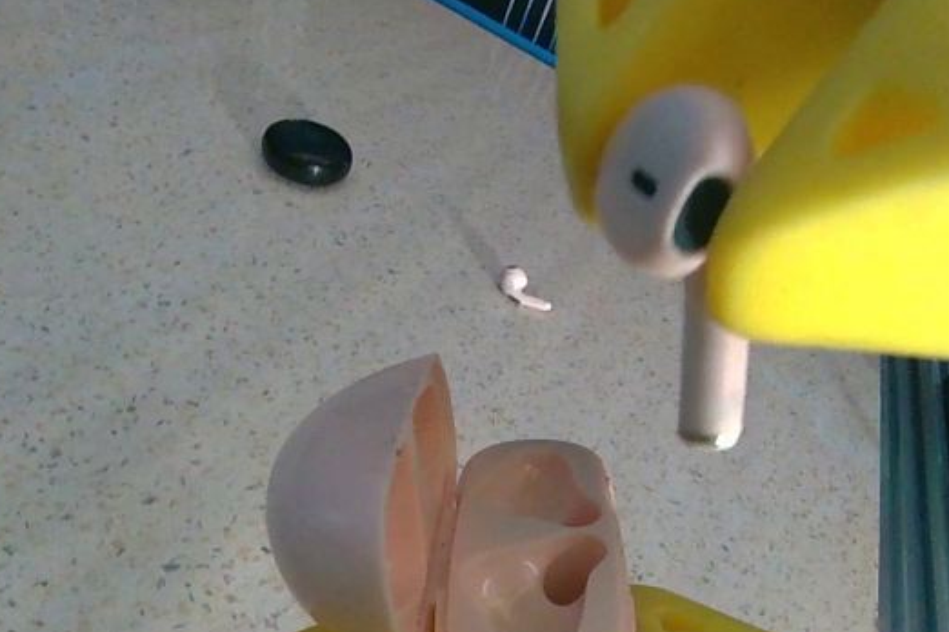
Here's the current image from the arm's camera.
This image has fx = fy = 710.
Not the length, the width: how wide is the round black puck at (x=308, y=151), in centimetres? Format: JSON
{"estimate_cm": 4.8}

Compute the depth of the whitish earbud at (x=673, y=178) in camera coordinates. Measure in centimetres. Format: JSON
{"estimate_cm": 5.4}

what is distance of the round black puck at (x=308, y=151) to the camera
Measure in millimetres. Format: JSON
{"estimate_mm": 386}

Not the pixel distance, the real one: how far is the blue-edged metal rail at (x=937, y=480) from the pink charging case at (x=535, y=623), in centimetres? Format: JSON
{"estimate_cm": 43.4}

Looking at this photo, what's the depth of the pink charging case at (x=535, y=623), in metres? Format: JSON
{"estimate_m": 0.072}

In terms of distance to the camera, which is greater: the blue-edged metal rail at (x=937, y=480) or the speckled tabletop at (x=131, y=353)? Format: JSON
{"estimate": "blue-edged metal rail"}

